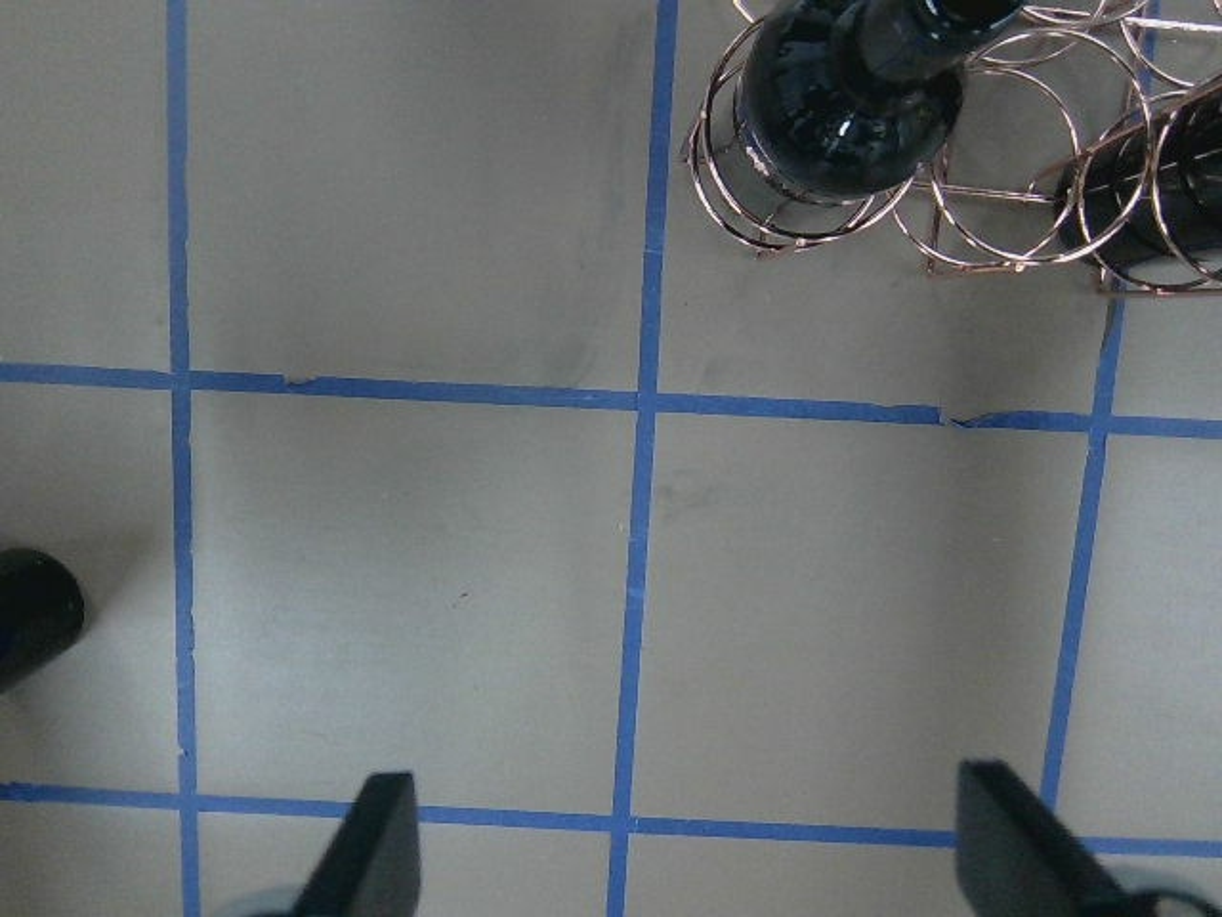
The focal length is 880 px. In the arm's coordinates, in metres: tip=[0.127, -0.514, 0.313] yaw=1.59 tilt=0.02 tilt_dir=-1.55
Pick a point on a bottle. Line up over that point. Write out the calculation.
Bottle: pixel (850, 90)
Where the gripper would land: (649, 513)
Error right in the picture ≈ 0.059 m
Error up in the picture ≈ 0.158 m
Picture right, in the arm's axes = (cos(yaw), sin(yaw)) = (cos(1.59), sin(1.59)) = (-0.019, 1.000)
Picture up, in the arm's axes = (-sin(yaw), cos(yaw)) = (-1.000, -0.019)
Move = error right · picture right + error up · picture up = 0.059 · (-0.019, 1.000) + 0.158 · (-1.000, -0.019) = (-0.159, 0.056) m
Target = tip + move = (0.127, -0.514) + (-0.159, 0.056) = (-0.032, -0.458) m
Distance to move = √((-0.159)² + 0.056²) = 0.169 m
Lined up already (within 0.02 m)? 0.169 ≥ 0.02, so no
